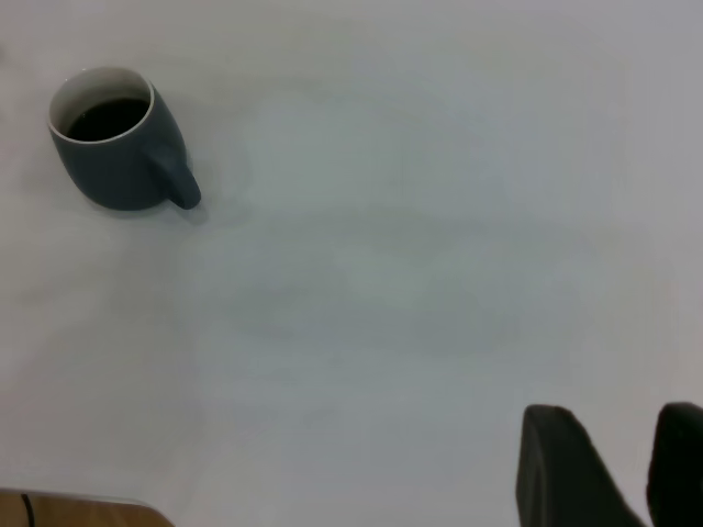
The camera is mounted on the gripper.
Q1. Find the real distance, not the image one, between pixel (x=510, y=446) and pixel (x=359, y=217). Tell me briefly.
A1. approx 22.5 centimeters

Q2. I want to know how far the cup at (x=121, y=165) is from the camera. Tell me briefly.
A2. 52.9 centimeters, roughly.

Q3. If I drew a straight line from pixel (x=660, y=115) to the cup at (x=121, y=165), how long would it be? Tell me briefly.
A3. Just about 49.6 centimeters.

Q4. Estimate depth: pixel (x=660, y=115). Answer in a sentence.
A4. I'd say 64.5 centimeters.

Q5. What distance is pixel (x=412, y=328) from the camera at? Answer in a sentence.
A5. It's about 52.9 centimeters away.

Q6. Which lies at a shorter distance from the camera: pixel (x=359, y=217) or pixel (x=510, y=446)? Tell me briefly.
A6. Pixel (x=510, y=446).

